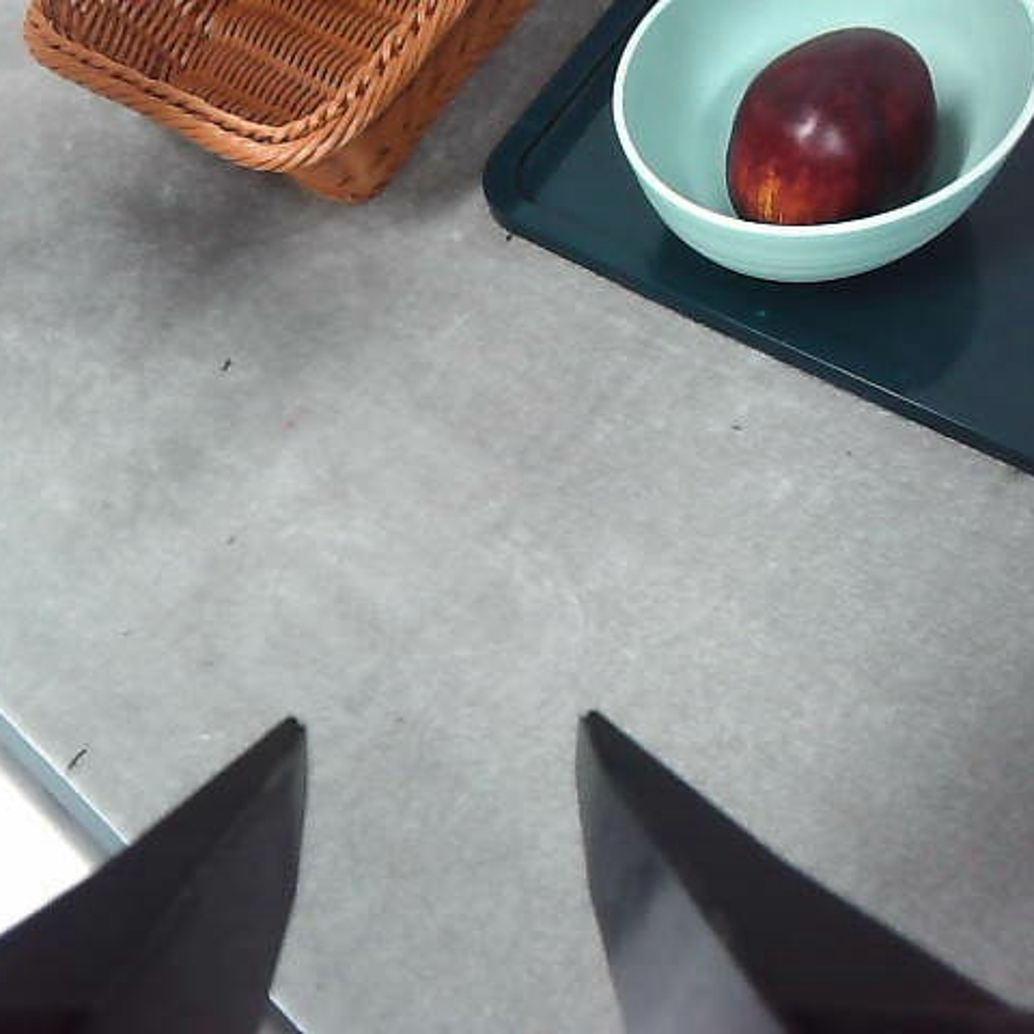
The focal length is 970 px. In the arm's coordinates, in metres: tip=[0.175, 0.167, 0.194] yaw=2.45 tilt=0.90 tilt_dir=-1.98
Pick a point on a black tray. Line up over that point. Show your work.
Black tray: pixel (1002, 345)
Where the gripper would land: (646, 900)
Gap right in the picture ≈ 0.123 m
Gap up in the picture ≈ 0.154 m
Picture right, in the arm's axes = (cos(yaw), sin(yaw)) = (cos(2.45), sin(2.45)) = (-0.770, 0.638)
Picture up, in the arm's axes = (-sin(yaw), cos(yaw)) = (-0.638, -0.770)
Move = gap right * picture right + gap up * picture up = 0.123 * (-0.770, 0.638) + 0.154 * (-0.638, -0.770) = (-0.193, -0.040) m
Goal = tip + move = (0.175, 0.167) + (-0.193, -0.040) = (-0.018, 0.127) m
Distance to move = sqrt((-0.193)^2 + (-0.040)^2) = 0.197 m
Lined up to begin with (within 0.02 m)? 0.197 >= 0.02, so no
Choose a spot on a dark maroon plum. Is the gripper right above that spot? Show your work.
Dark maroon plum: pixel (830, 123)
Where the gripper would land: (646, 900)
Gap right in the picture ≈ 0.082 m
Gap up in the picture ≈ 0.203 m
Picture right, in the arm's axes = (cos(yaw), sin(yaw)) = (cos(2.45), sin(2.45)) = (-0.770, 0.638)
Picture up, in the arm's axes = (-sin(yaw), cos(yaw)) = (-0.638, -0.770)
Move = gap right * picture right + gap up * picture up = 0.082 * (-0.770, 0.638) + 0.203 * (-0.638, -0.770) = (-0.193, -0.104) m
Goal = tip + move = (0.175, 0.167) + (-0.193, -0.104) = (-0.018, 0.063) m
Distance to move = sqrt((-0.193)^2 + (-0.104)^2) = 0.219 m
Lined up (within 0.02 m)? 0.219 >= 0.02, so no
